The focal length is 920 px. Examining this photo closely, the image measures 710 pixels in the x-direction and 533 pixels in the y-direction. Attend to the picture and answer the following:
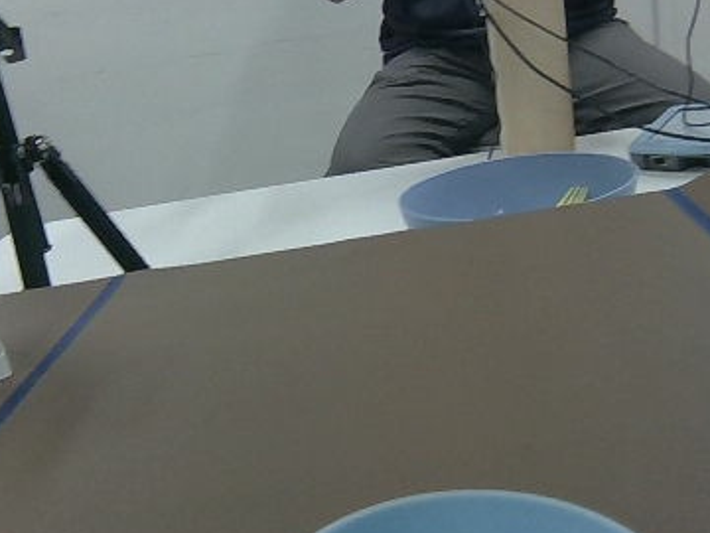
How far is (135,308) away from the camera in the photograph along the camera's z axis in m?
0.66

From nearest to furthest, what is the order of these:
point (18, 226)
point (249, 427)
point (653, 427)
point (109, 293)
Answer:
point (653, 427), point (249, 427), point (109, 293), point (18, 226)

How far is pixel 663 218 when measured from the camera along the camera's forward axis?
2.067 feet

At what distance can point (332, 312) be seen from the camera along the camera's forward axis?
578 mm

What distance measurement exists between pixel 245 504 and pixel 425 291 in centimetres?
23.2

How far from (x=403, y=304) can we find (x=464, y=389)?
130mm

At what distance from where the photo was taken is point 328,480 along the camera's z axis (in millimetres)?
389

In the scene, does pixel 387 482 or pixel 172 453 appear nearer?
pixel 387 482

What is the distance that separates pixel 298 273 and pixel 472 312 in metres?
0.17

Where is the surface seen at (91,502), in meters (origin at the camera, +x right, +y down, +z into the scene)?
(-0.116, 0.104, 0.411)

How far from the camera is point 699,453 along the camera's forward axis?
35.2cm

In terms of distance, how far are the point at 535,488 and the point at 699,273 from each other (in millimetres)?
231

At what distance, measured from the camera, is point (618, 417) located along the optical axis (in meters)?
0.39

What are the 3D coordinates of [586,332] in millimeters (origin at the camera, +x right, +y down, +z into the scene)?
(122, 35, 477)

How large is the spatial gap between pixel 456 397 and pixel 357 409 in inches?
1.91

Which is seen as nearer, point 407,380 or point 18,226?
point 407,380

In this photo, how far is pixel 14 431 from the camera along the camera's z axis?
0.50m

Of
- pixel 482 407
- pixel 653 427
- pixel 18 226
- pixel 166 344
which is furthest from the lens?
pixel 18 226

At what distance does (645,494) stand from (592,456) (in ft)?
0.11

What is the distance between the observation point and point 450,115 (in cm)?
139.4

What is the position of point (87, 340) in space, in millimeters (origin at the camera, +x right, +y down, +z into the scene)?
(-176, 49, 618)

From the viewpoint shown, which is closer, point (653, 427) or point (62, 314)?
point (653, 427)

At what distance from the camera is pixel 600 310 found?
50.2 cm
